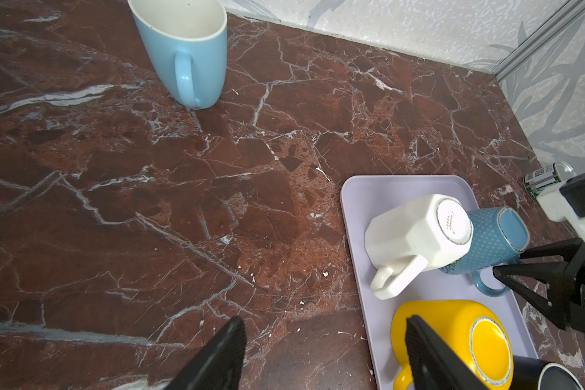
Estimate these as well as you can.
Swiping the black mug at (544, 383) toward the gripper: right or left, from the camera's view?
left

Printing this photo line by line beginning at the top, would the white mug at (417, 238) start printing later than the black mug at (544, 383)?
no

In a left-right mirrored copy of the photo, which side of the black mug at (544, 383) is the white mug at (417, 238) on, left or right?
right

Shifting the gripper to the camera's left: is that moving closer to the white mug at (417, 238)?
no

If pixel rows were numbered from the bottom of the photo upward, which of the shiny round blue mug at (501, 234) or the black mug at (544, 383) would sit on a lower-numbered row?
the black mug

